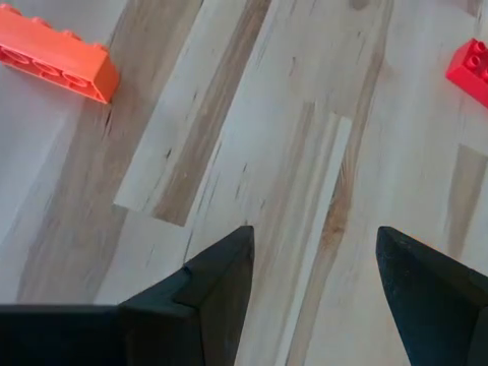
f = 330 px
Q: If the red block at (x=484, y=75) had to be moved to sit on the centre marker, should it go left or right?
a: left
b: right
A: a
Q: Would choosing the red block at (x=484, y=75) be an error if the request was for whichever of the red block at (x=484, y=75) and the orange block at (x=48, y=52) is further right in the image?
a: yes
b: no
A: b
Q: Does the orange block at (x=48, y=52) miss out on being the less distant of it and the red block at (x=484, y=75) from the lens?
a: no
b: yes
A: a
Q: Going to the orange block at (x=48, y=52) and then back again, does the gripper move rightward first, in the camera's view?
a: no
b: yes
A: a
